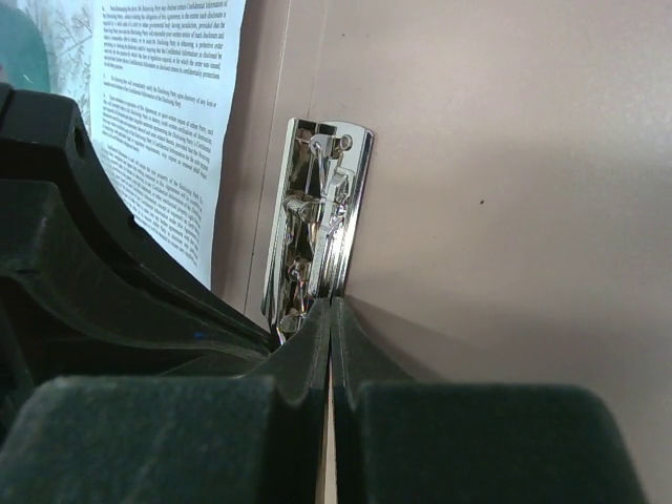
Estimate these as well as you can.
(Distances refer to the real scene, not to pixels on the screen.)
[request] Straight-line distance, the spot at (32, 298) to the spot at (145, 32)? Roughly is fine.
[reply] My estimate is 229 millimetres.
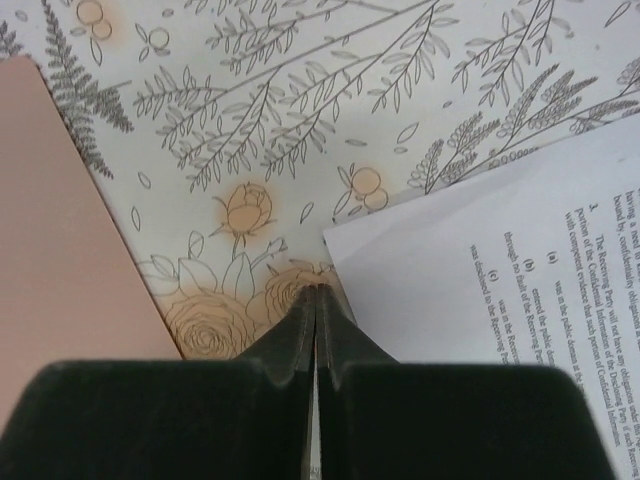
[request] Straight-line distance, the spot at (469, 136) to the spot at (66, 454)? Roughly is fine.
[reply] My estimate is 139 millimetres.
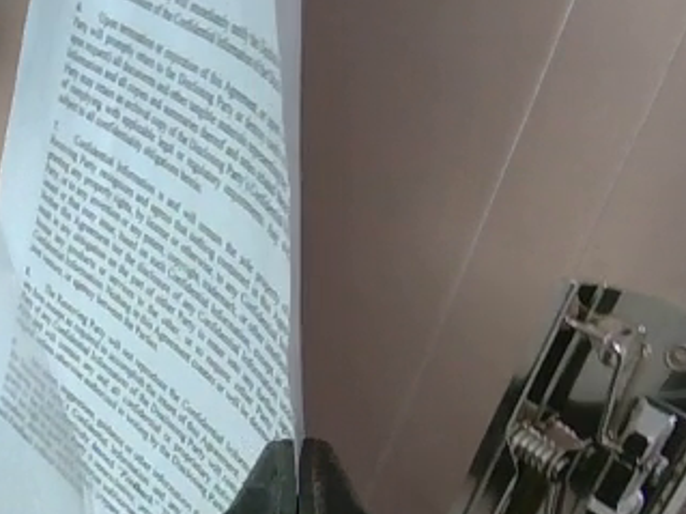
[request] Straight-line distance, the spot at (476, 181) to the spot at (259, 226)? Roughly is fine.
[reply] My estimate is 58 millimetres.
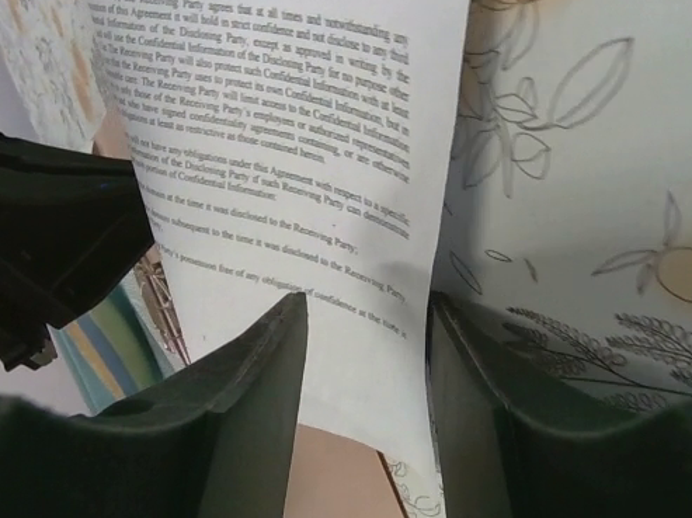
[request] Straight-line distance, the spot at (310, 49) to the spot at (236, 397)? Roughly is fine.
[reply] My estimate is 98 millimetres.
